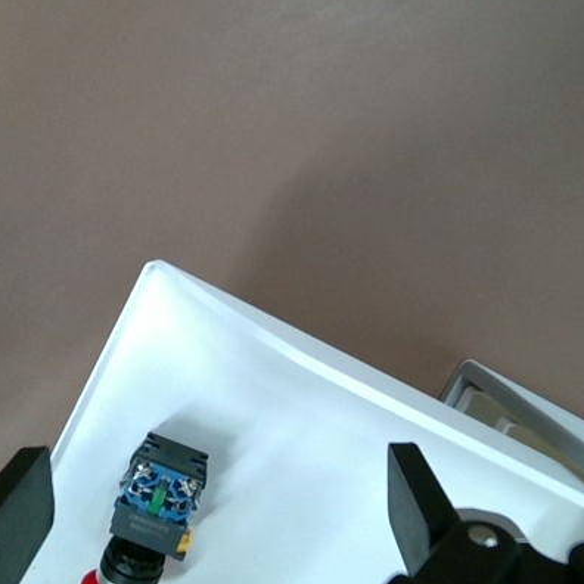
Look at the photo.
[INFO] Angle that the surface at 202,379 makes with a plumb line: 83 degrees
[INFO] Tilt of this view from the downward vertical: 12 degrees
